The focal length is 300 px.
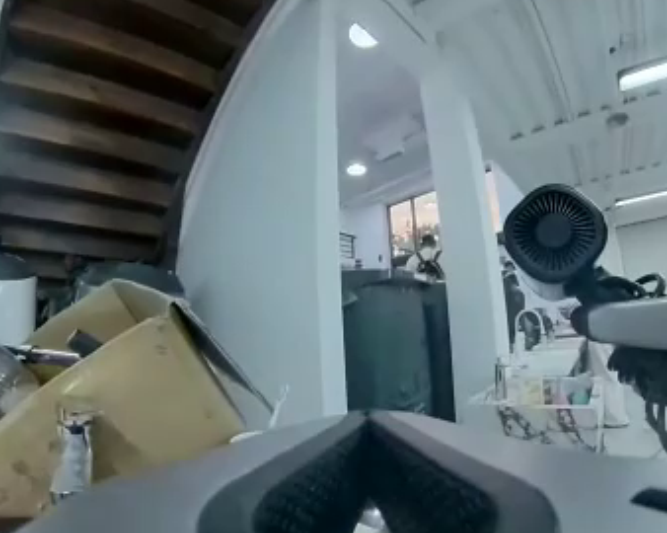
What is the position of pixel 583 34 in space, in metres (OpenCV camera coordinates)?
(1.668, -1.596, 1.287)

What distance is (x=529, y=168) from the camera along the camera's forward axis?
119.67 inches

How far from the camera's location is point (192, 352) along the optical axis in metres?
0.388

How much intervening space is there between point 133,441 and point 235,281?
3.353 feet

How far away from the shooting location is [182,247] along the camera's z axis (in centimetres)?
213.2

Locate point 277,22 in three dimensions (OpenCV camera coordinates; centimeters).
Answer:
(-35.7, -142.1, 143.8)

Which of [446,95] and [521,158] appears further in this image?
[521,158]

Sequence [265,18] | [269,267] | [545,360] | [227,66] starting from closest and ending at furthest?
[269,267]
[265,18]
[227,66]
[545,360]

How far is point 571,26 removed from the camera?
49.68 inches

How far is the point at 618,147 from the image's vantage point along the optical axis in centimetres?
237.6

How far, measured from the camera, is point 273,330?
3.447 feet

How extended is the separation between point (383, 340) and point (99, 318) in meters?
0.940

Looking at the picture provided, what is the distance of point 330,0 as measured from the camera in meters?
1.164

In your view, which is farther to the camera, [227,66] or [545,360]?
[545,360]

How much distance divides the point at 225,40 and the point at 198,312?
151.7 centimetres

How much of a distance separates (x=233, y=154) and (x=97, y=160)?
897 millimetres

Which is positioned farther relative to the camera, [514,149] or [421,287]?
[514,149]

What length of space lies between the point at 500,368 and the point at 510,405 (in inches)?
9.99

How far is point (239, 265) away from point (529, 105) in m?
2.715

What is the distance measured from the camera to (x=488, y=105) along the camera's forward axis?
7.021 feet

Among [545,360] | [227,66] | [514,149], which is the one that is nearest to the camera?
[227,66]

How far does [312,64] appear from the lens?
1078 mm

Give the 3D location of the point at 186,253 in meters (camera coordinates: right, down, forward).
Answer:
(-1.050, -0.088, 2.027)
